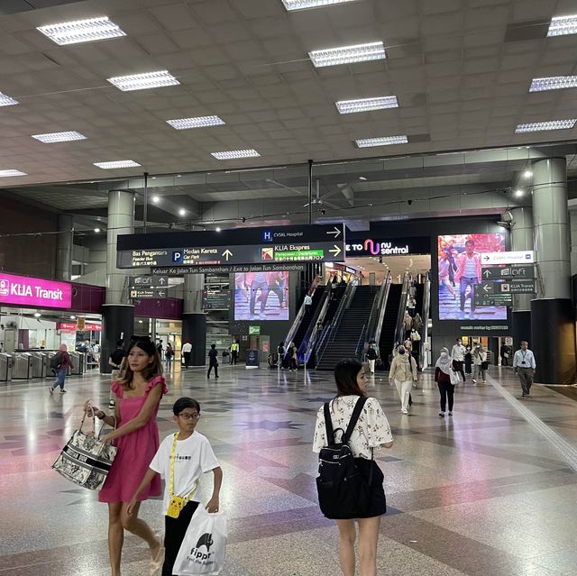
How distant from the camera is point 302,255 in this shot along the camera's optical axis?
1370cm

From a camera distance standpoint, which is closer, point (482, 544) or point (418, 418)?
point (482, 544)

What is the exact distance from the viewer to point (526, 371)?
14.9m

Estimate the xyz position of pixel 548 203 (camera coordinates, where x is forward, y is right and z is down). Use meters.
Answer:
(19.91, 8.97, -2.92)

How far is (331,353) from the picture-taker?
2723cm

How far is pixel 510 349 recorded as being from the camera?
106 feet

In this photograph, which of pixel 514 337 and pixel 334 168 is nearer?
pixel 334 168

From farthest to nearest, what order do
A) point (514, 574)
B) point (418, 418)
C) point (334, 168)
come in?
point (334, 168)
point (418, 418)
point (514, 574)

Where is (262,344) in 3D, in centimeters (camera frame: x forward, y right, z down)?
(3512, -156, 345)

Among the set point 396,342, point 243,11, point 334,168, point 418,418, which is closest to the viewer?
point 243,11

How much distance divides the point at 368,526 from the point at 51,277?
29159mm

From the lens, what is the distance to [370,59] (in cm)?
843

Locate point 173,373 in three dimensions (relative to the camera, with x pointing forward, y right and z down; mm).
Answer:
(25641, -5104, 3803)

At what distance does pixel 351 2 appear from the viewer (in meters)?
7.00

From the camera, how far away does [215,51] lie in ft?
26.8

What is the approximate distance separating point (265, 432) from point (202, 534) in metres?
6.35

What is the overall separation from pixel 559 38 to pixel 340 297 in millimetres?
25683

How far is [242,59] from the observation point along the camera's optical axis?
8375 millimetres

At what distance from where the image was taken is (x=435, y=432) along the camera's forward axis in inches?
362

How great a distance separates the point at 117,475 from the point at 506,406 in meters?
11.2

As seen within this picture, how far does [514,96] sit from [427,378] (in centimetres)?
1426

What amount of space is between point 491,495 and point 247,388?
1297 cm

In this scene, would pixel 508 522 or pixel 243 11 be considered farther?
pixel 243 11
